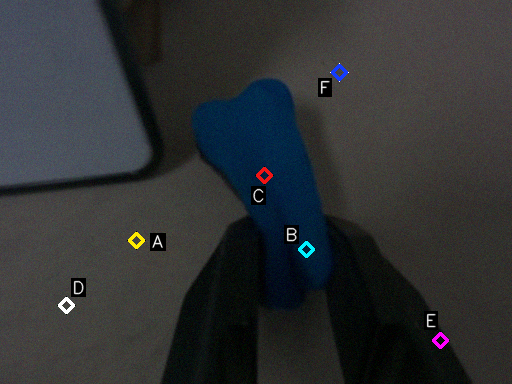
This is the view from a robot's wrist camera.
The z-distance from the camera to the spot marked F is 140 mm.
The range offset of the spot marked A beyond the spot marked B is 23 mm.
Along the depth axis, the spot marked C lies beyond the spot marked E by 30 mm.
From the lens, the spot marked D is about 95 mm away.
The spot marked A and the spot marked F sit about 110 mm from each other.
